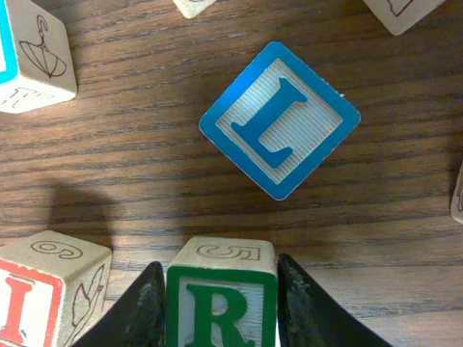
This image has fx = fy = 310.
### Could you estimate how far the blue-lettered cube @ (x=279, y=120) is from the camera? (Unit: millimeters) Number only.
79

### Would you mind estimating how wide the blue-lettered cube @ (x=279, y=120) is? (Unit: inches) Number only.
1.2

